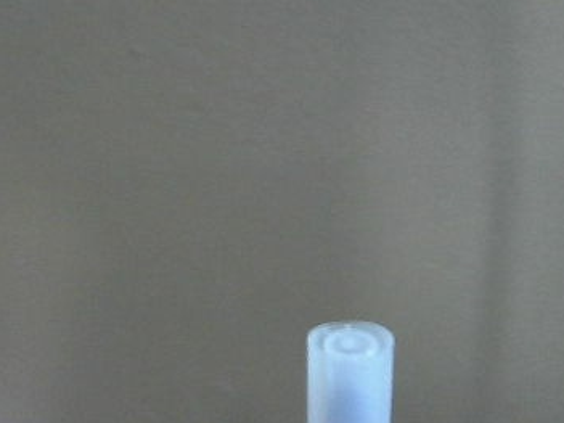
> what is distance between point (486,105) and point (323,301)
(Unit: inches) Format: JSON
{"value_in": 3.5}
> Estimate depth: point (486,105). (Unit: inches) Format: JSON
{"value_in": 10.1}
> Now determine: point (367,367) or point (510,171), which is farther from the camera? Format: JSON
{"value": "point (510,171)"}
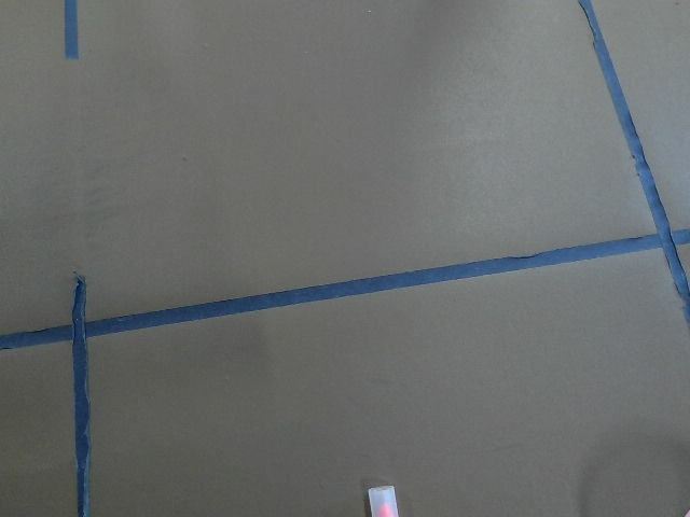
> what is distance between point (40,123) and point (431,347)
(Unit: inches) Format: JSON
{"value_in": 12.6}
> Estimate depth: point (378,67). (Unit: inches) Format: JSON
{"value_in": 14.8}
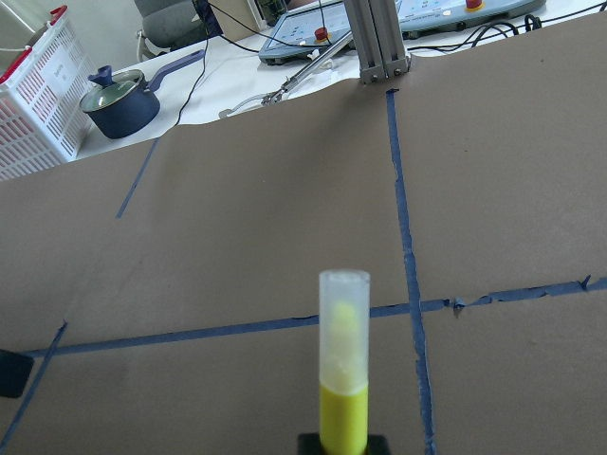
> what is distance between point (366,136) and point (357,162)
(Unit: inches) Format: JSON
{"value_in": 1.9}
> Estimate depth: point (580,86). (Unit: inches) Format: JSON
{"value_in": 18.8}
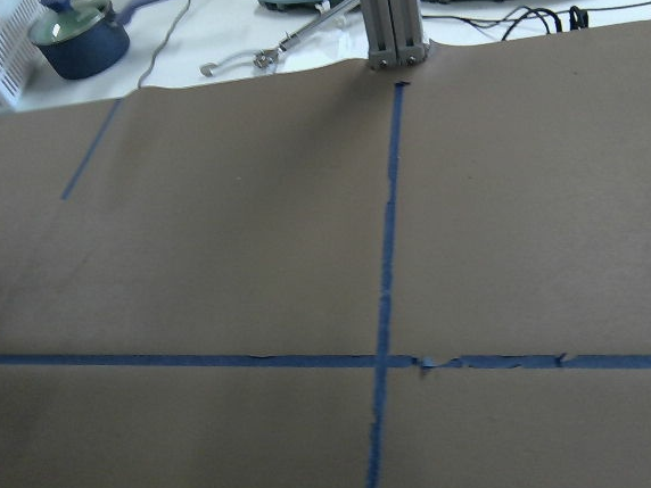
> what is distance between point (109,291) and point (588,138)
(Unit: inches) Format: JSON
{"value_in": 19.0}
> Estimate depth: point (422,79). (Unit: inches) Format: JSON
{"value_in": 23.5}
